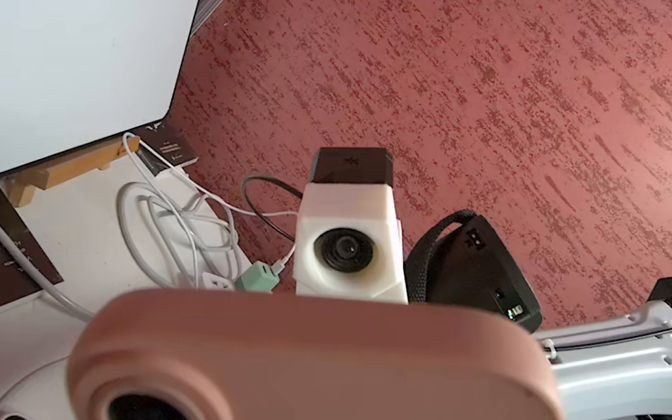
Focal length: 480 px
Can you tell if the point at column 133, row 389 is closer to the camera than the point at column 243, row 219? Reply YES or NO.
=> YES.
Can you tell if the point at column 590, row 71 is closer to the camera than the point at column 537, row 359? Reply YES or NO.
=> NO.
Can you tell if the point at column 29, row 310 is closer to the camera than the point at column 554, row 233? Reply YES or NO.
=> YES.
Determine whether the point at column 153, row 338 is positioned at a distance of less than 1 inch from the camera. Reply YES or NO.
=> NO.
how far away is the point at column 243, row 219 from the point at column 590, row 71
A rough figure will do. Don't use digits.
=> Twenty-four inches.
